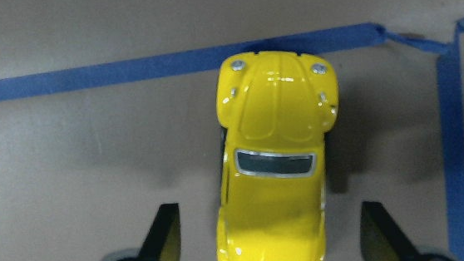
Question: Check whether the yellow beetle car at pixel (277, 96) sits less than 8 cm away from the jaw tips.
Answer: yep

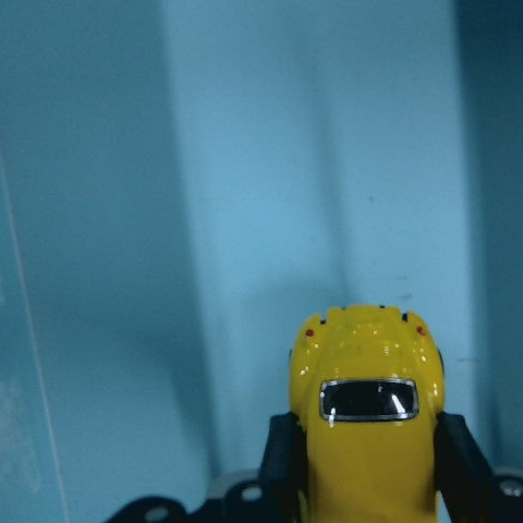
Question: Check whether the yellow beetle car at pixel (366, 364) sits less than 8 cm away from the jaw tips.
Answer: yep

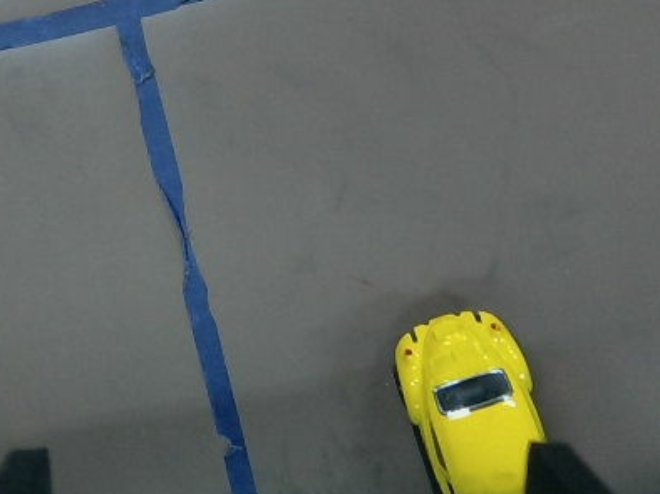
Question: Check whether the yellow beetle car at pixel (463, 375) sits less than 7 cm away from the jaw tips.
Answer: nope

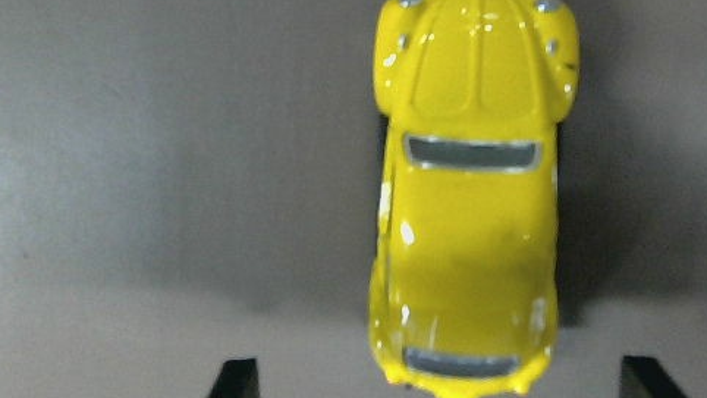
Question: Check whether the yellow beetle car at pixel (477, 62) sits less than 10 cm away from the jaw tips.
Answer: yep

